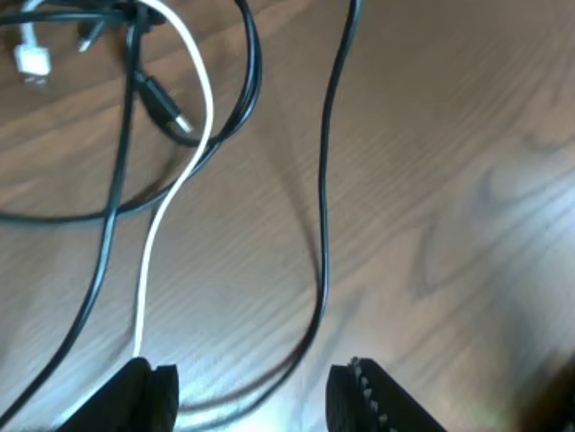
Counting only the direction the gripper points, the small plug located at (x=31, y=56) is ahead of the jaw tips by 20cm.
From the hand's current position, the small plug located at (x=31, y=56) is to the left.
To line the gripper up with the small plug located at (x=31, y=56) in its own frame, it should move 12cm left and 3cm up.
